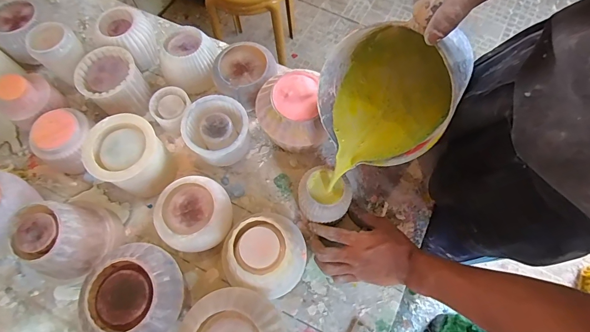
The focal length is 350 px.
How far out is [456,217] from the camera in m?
0.46

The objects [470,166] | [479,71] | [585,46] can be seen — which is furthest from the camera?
[479,71]

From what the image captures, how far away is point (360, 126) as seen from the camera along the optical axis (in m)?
0.45

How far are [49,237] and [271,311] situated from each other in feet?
0.95

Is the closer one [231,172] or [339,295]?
[339,295]

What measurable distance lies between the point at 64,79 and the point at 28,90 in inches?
2.75

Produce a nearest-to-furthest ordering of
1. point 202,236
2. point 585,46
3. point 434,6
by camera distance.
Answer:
point 585,46 < point 434,6 < point 202,236

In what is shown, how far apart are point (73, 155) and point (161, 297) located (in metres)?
0.28

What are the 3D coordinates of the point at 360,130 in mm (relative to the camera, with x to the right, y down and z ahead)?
(84, -45, 449)

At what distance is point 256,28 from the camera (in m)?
1.56

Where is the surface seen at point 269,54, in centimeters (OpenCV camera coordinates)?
(-4.3, -18.5, 57.7)

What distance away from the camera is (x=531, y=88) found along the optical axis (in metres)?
0.33

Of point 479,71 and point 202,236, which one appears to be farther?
point 479,71

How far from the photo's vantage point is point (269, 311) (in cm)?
41.9

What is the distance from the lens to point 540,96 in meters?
0.32

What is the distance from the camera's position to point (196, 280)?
1.700ft

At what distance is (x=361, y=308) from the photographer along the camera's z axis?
19.73 inches

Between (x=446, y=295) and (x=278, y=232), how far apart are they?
0.21 m

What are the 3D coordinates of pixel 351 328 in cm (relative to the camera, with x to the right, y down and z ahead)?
(7.9, 22.8, 49.1)

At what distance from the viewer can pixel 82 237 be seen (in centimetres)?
46.0

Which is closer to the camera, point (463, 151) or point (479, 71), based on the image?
point (463, 151)

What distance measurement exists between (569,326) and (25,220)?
0.59 m

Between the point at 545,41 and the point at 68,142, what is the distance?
621 millimetres
